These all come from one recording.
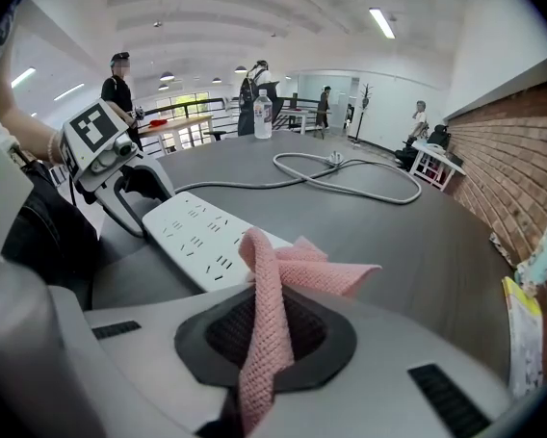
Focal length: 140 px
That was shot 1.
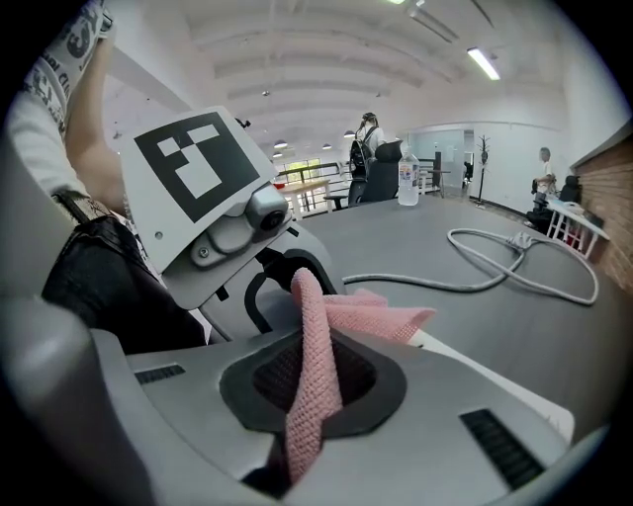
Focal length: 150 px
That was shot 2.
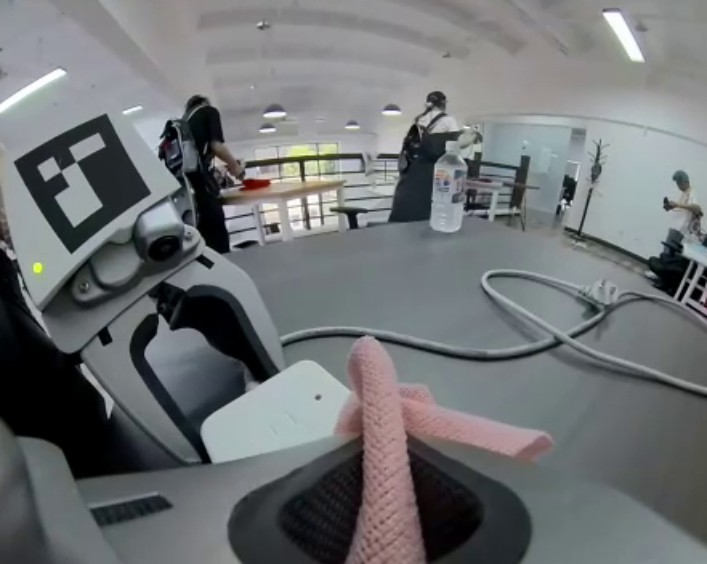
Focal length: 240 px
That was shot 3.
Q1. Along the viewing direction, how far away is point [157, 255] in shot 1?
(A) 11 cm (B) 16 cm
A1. B

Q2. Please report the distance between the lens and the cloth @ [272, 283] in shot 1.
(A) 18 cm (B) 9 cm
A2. B

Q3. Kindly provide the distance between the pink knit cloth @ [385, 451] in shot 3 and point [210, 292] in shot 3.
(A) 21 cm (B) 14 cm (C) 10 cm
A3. B

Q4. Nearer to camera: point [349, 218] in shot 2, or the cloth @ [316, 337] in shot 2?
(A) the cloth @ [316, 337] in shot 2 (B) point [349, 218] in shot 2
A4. A

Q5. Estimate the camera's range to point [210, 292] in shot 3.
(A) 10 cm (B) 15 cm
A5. B

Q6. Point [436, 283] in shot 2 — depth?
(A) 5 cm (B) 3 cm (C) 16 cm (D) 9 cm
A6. C

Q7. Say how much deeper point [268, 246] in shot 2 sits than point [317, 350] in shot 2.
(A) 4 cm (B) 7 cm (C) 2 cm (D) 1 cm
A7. A

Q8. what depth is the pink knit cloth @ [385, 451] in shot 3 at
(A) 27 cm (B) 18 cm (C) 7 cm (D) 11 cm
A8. C

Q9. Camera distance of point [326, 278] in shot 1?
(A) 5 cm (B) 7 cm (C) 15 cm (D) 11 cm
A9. D

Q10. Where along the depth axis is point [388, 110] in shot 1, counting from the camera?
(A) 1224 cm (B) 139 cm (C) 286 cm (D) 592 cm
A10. C

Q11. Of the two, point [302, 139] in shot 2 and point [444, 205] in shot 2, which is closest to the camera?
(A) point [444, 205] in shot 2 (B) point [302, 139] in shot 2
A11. A

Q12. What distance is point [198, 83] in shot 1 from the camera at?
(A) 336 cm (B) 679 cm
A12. A

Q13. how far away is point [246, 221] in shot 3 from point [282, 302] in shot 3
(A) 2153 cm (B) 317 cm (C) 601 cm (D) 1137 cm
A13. B

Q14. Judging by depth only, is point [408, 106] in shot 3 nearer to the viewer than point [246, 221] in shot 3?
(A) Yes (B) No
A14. B

